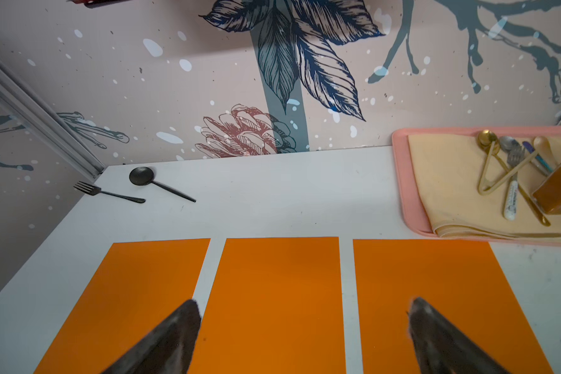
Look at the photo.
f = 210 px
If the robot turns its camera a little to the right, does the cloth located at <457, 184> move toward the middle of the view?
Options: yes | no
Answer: yes
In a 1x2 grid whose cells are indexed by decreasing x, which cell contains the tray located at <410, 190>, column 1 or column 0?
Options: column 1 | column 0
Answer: column 0
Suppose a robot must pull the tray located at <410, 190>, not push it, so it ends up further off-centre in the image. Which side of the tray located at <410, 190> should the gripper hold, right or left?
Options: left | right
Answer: right
